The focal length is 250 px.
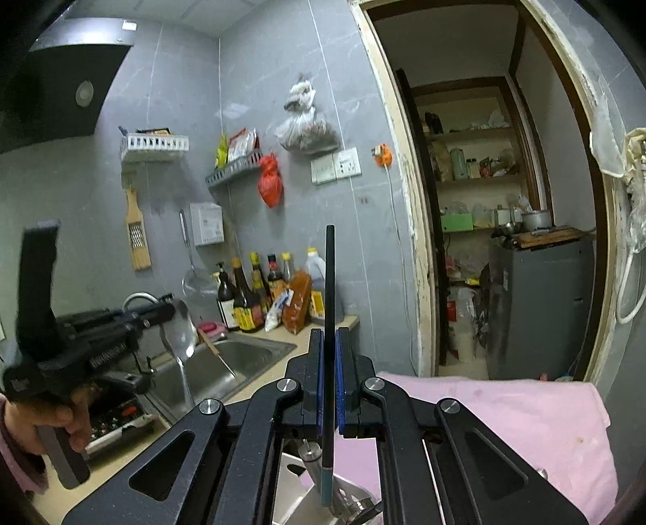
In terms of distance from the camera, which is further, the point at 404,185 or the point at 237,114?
the point at 237,114

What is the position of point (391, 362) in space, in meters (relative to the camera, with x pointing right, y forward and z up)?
(0.235, 0.800, -0.310)

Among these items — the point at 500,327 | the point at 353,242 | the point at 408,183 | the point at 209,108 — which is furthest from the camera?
the point at 500,327

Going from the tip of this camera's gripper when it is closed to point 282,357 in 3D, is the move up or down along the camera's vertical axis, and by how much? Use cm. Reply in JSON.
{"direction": "down", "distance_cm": 18.7}

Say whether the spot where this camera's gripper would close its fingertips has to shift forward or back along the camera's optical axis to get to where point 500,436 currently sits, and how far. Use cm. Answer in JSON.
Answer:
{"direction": "forward", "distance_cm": 10.5}

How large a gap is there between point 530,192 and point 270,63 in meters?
1.792

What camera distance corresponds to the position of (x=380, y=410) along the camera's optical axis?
0.070 m

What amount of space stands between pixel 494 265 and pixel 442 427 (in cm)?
137.9

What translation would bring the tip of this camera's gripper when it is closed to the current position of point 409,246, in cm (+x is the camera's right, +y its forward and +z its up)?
(24.8, 56.2, 11.1)

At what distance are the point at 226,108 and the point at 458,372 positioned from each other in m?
2.033

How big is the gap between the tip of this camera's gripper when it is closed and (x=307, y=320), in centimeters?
71.7

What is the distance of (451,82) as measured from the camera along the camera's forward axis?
1298 millimetres

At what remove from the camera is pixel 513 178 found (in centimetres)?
138.2

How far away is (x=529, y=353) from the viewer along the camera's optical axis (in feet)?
2.657

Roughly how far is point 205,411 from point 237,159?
88.6cm

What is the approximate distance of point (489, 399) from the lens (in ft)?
1.014

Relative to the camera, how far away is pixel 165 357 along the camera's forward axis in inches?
26.97

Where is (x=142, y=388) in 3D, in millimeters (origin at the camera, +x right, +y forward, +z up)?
(-253, 249, -162)

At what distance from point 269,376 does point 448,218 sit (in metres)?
1.585

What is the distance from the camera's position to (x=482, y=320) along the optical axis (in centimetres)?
140.3

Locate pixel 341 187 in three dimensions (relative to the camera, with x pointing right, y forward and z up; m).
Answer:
(0.056, 0.744, 0.265)

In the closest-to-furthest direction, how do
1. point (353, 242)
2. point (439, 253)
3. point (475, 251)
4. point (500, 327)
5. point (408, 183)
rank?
point (408, 183) → point (353, 242) → point (500, 327) → point (439, 253) → point (475, 251)

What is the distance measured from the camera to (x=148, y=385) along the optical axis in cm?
26.1

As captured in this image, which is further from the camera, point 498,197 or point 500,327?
point 498,197

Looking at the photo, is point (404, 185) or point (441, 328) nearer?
point (404, 185)

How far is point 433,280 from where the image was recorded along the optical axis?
2.363ft

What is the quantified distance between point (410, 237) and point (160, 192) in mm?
866
